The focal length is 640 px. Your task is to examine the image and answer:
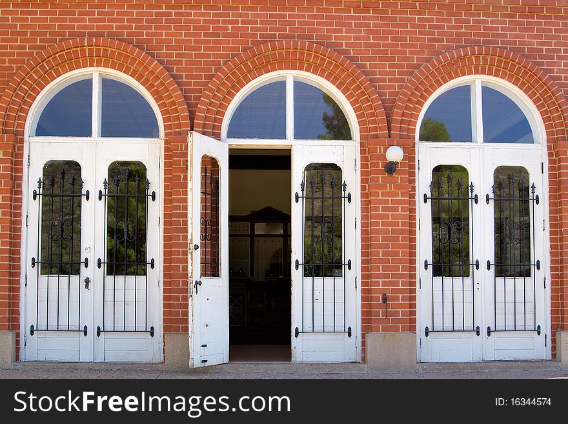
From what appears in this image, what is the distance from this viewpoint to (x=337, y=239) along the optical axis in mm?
7680

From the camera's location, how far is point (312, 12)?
7.74 m

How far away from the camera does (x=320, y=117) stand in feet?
25.6

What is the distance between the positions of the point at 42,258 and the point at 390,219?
4.14m

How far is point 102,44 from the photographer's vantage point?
756 cm

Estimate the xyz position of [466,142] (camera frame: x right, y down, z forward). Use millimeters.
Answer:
(2272, -866, 7914)

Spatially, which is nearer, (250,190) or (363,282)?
(363,282)

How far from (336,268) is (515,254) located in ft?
7.32

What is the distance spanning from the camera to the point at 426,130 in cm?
790

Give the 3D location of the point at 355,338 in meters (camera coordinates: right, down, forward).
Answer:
(0.85, 1.51, 7.60)

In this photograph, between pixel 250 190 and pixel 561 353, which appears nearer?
pixel 561 353

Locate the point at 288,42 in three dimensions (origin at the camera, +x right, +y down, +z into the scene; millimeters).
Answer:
(50, -2025, 7633)

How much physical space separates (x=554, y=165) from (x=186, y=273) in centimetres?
468

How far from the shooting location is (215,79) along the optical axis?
298 inches

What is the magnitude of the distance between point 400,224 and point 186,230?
8.27 feet

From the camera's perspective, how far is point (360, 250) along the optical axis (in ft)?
24.9

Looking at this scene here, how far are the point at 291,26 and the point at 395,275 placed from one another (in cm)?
324

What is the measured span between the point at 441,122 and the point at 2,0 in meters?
5.52

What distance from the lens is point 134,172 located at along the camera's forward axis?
7.66m

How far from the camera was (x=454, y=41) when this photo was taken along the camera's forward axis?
7836 millimetres
